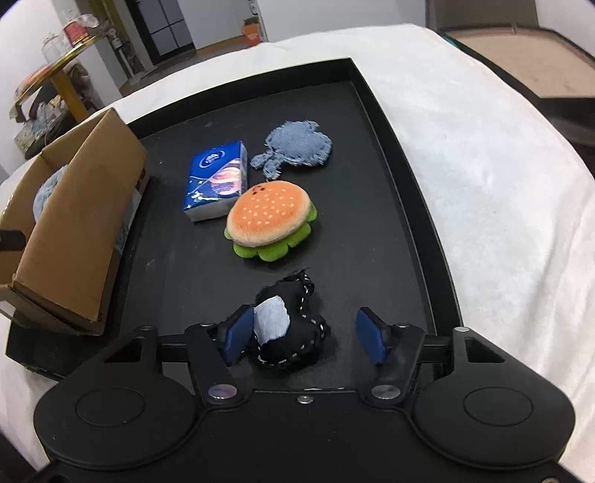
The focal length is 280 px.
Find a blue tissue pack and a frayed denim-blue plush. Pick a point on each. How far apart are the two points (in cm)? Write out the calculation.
Blue tissue pack: at (218, 180), depth ≈ 21.4 cm
Frayed denim-blue plush: at (295, 147), depth ≈ 22.8 cm
Offset in the image plane ≈ 7.0 cm
Depth offset = 22.8 − 21.4 = 1.4 cm
Total distance = √(offset in the image plane² + depth offset²) = √(7.0² + 1.4²) = 7.1 cm
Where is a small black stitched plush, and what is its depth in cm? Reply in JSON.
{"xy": [293, 330], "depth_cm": 12.1}
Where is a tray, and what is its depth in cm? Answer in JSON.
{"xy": [376, 185], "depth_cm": 21.2}
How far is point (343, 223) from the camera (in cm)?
19.8
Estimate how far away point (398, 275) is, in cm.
17.0
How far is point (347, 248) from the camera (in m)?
0.186
